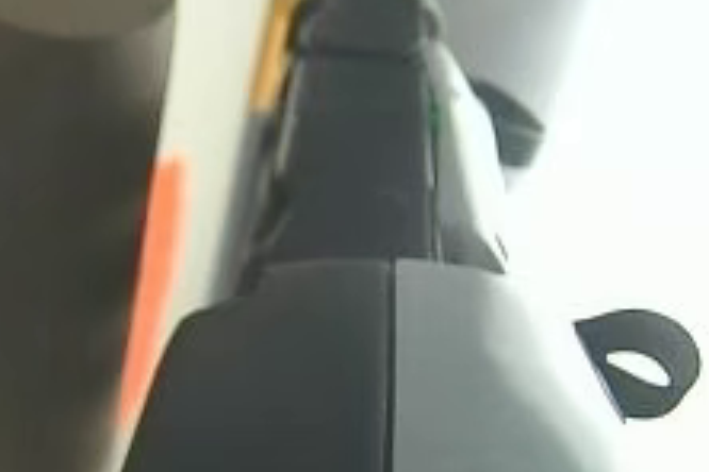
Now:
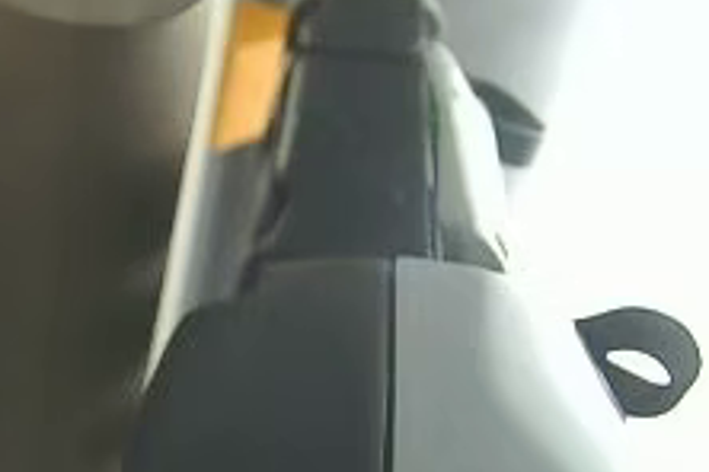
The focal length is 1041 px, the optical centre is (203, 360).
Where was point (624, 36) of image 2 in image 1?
[627, 22]
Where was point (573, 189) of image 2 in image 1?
[579, 165]
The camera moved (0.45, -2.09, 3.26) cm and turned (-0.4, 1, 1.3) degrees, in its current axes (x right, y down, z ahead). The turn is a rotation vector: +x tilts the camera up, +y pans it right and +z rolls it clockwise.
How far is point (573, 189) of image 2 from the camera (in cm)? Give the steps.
In image 1: (579, 165)
Lens distortion: small
With the camera's turn undone = (579, 165) rotated by (0.4, -1, -1.3) degrees = (555, 150)
Disparity in y = 150 - 189 = -39 px
Pixels from centre = 150 - 360 = -210 px
Depth = (focal length * move down - pixels from centre * move ahead) / disparity = (1041 * (-2.09) - (-210) * 3.26) / (-39) = (-2175.69 - (-684.6)) / (-39) = -1491.09 / (-39) = 38.2 cm
